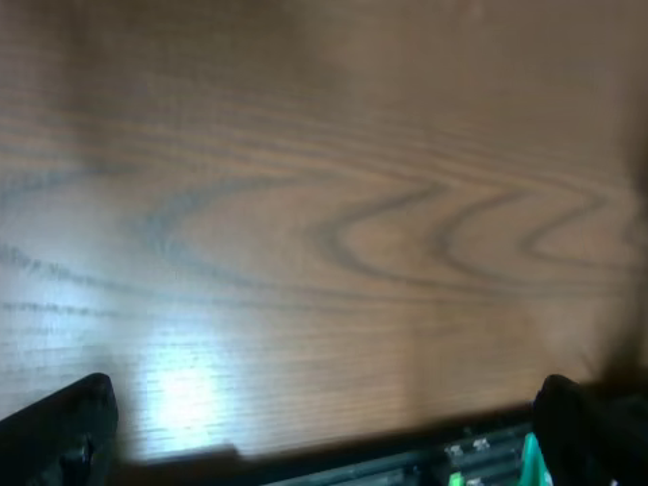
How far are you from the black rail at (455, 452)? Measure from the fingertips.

0.330 metres.

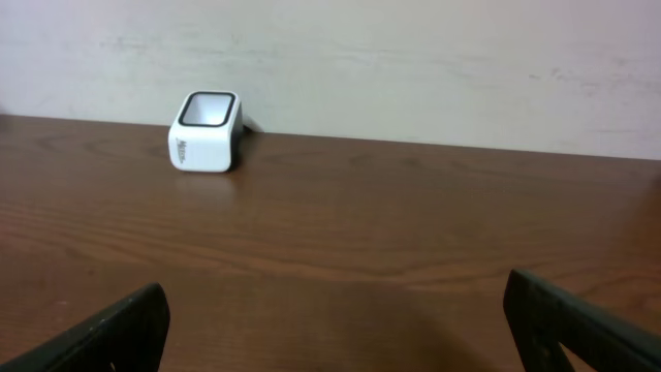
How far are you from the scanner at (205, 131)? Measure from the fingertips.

0.405 metres.

